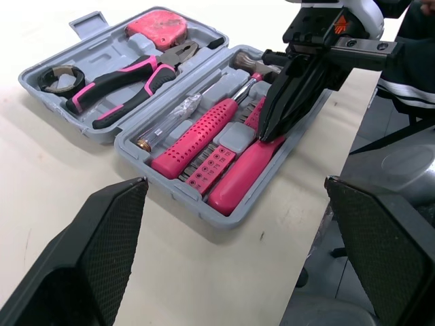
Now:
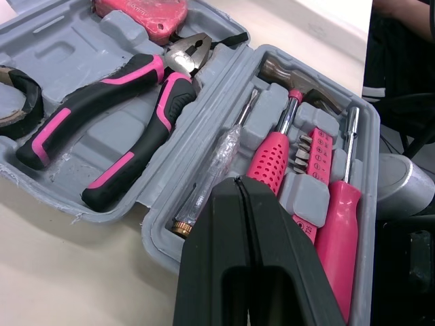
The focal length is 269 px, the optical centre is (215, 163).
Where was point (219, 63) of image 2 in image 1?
[198, 58]
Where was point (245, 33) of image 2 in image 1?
[222, 38]
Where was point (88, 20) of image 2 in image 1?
[123, 41]
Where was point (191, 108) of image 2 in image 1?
[168, 84]
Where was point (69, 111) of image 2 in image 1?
[94, 84]
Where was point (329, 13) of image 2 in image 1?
hidden
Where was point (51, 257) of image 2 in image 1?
[74, 155]
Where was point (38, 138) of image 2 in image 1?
[75, 95]
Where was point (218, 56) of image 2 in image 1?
[199, 54]
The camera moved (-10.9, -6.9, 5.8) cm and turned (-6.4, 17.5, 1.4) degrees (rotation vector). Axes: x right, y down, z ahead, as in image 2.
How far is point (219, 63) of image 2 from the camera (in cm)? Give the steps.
Same point in image 1: (198, 58)
Lens distortion: small
Corrected for the turn = (198, 58) rotated by (6.4, -17.5, -1.4) degrees = (104, 14)
Shift in x = 104 - 219 = -115 px
Pixels from centre = 104 - 215 = -111 px
Depth = (focal length * move right - pixels from centre * move ahead) / shift = (269 * (-10.9) - (-111) * 5.8) / (-115) = (-2932.1 - (-643.8)) / (-115) = -2288.3 / (-115) = 19.9 cm
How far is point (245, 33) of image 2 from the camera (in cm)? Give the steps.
Same point in image 1: (222, 38)
Lens distortion: small
Corrected for the turn = (222, 38) rotated by (6.4, -17.5, -1.4) degrees = (132, -7)
Shift in x = 132 - 245 = -113 px
Pixels from centre = 132 - 215 = -83 px
Depth = (focal length * move right - pixels from centre * move ahead) / shift = (269 * (-10.9) - (-83) * 5.8) / (-113) = (-2932.1 - (-481.4)) / (-113) = -2450.7 / (-113) = 21.7 cm
